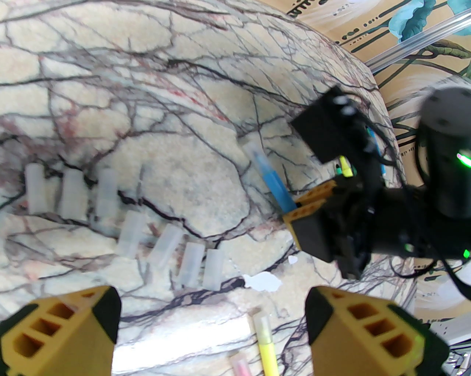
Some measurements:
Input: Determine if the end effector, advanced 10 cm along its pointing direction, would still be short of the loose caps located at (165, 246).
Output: No
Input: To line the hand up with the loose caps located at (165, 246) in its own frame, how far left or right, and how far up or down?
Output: 2.8 cm to the left, 4.7 cm down
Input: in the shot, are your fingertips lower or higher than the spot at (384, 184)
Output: Lower
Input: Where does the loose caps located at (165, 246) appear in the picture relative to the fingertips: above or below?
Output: Above
